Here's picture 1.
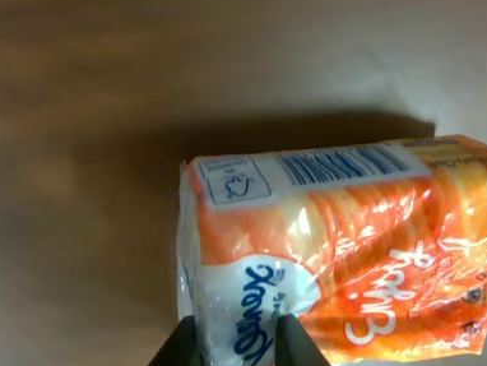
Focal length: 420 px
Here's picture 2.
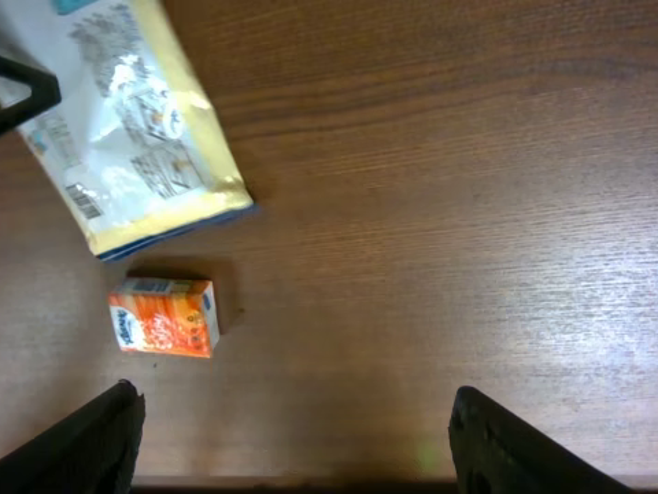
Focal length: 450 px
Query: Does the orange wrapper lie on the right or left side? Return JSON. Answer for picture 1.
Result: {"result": "right"}
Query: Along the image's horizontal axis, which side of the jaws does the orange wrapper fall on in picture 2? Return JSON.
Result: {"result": "left"}
